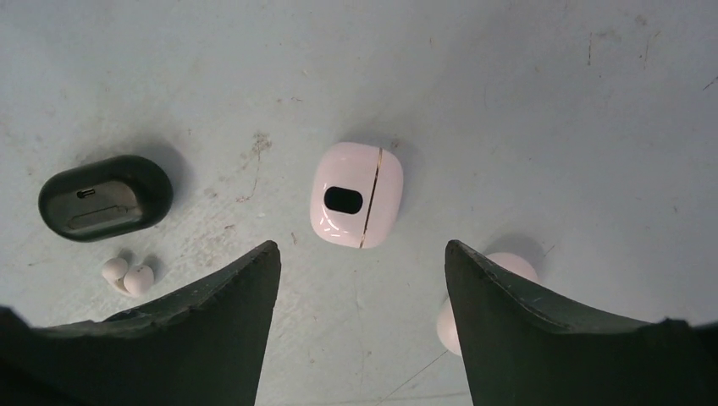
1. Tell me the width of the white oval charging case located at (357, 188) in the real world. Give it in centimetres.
4.4
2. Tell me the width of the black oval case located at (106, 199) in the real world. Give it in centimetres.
3.8
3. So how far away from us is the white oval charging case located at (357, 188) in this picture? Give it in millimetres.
176
